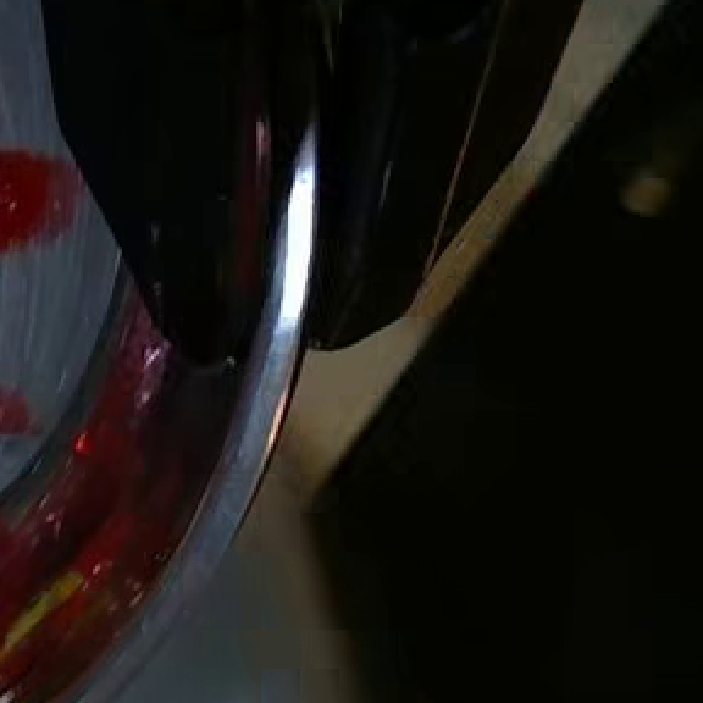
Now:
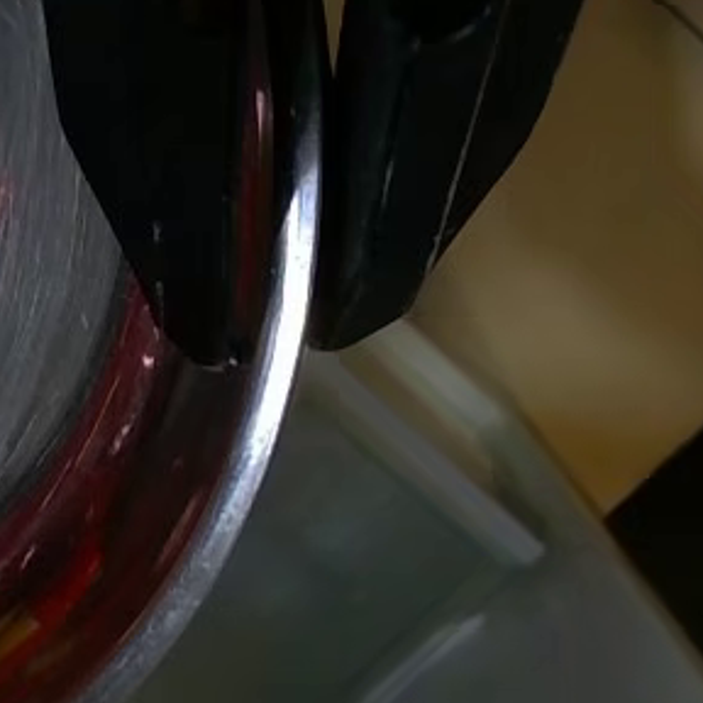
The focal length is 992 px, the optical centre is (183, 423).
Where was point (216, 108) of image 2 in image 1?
on the gripper
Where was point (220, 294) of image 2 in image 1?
on the gripper
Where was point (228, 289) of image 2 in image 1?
on the gripper
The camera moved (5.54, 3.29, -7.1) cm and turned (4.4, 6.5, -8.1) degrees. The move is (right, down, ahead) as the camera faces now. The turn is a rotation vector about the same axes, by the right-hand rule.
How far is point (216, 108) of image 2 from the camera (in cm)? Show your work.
In image 1: it moves with the camera, so can't triangulate
Depth ≈ 7.3 cm
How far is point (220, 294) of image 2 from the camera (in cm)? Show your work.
In image 1: it moves with the camera, so can't triangulate
Depth ≈ 8.6 cm
